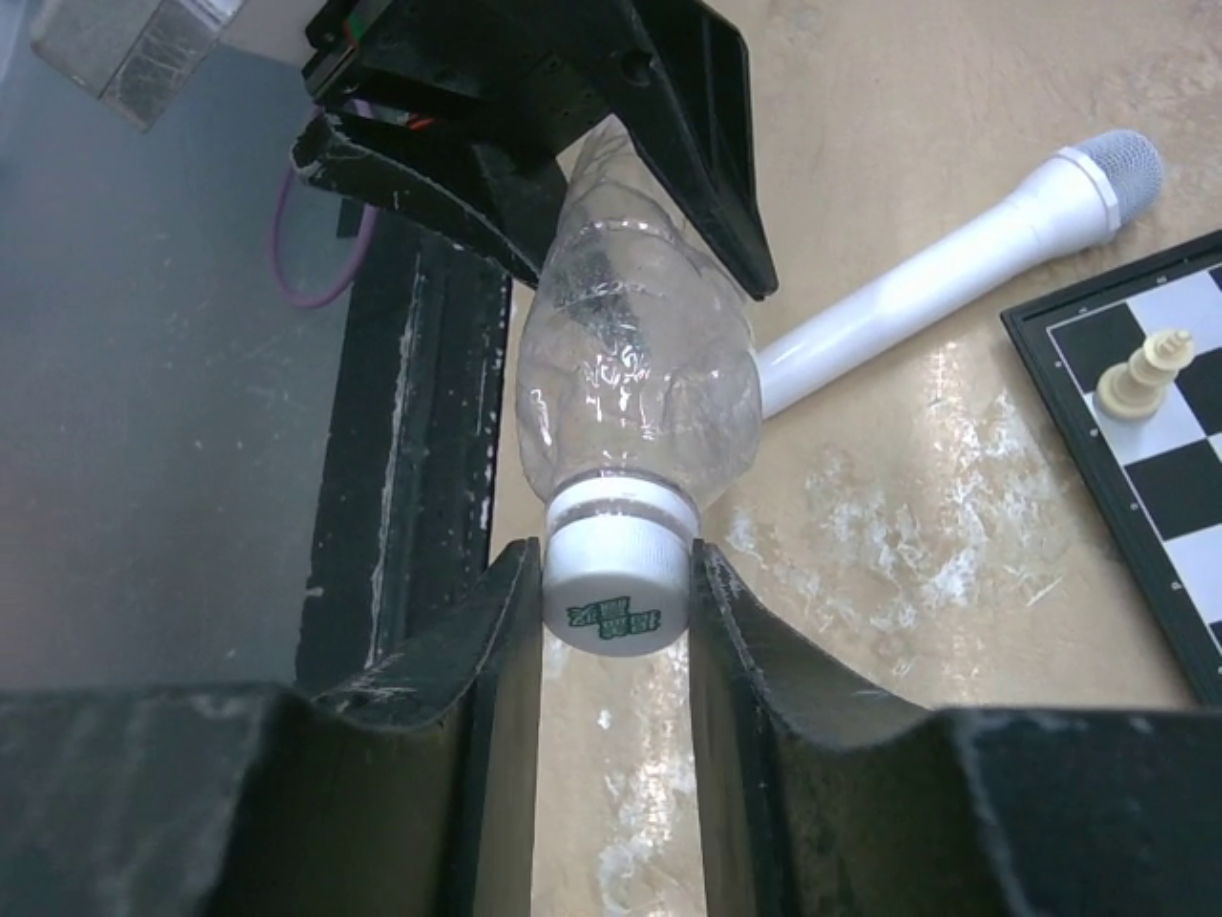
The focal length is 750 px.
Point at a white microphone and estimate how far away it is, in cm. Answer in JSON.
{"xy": [1089, 191], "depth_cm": 33.3}
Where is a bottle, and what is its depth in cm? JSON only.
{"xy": [638, 377], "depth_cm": 15.8}
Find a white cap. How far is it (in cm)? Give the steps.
Location: (617, 574)
Edge pixels: (613, 656), (626, 478)
Span in pixels = sqrt((626 - 613)^2 + (656 - 478)^2) = 178 px
Physical span ≈ 3.4 cm
Distance from the camera = focal length * physical span / span in pixels = 750 * 3.4 / 178 = 14.3 cm
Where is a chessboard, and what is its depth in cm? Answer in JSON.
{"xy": [1152, 472], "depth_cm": 31.9}
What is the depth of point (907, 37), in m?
0.429
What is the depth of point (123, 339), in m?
0.533
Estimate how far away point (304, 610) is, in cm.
43.4
